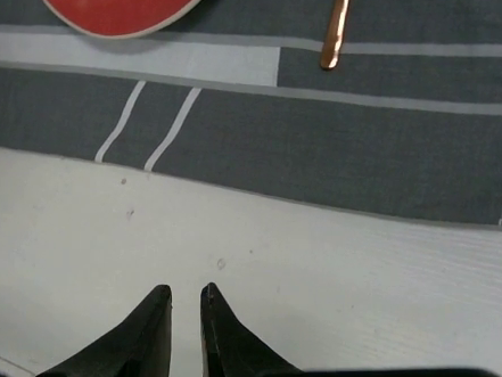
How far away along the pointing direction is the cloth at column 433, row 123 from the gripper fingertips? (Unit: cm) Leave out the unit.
13.7
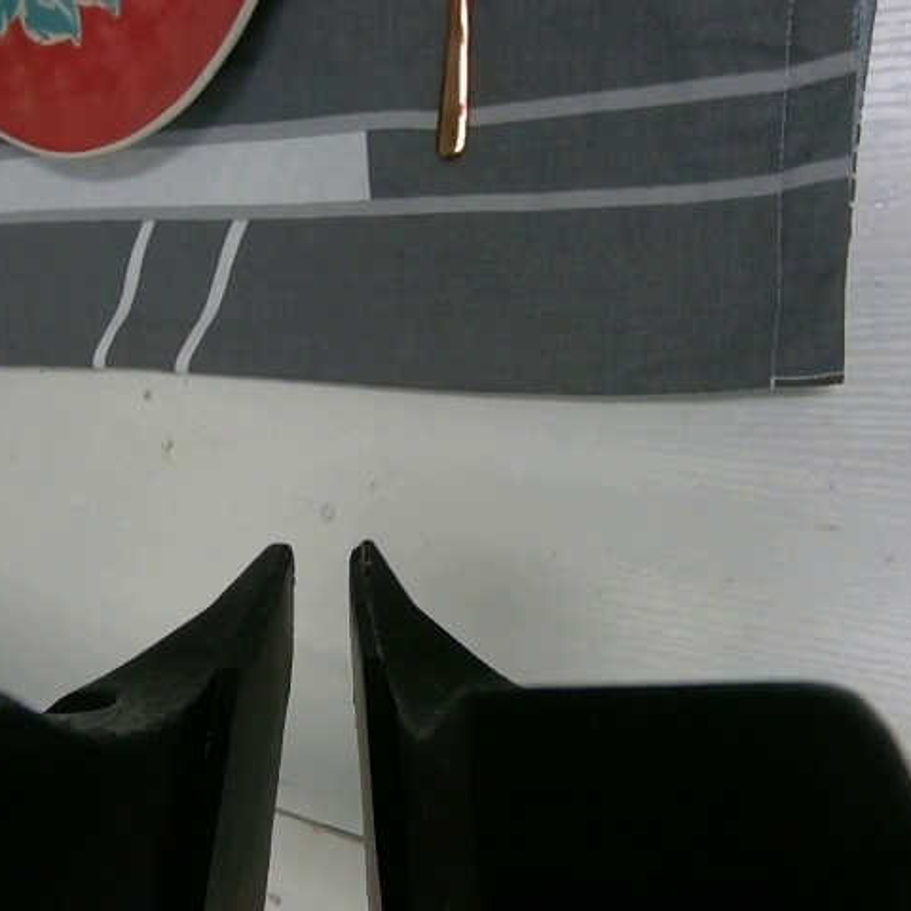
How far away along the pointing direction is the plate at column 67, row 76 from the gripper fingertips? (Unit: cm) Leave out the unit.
26.4
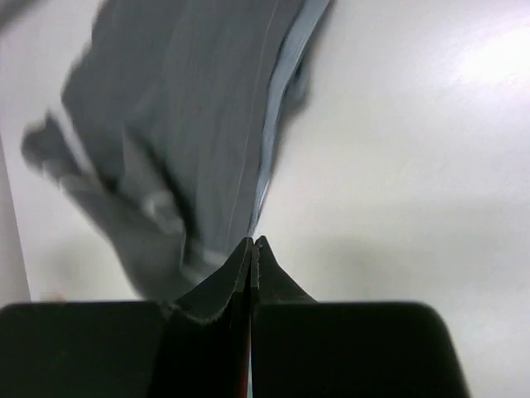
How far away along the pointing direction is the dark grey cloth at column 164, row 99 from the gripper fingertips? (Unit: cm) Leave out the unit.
21.4
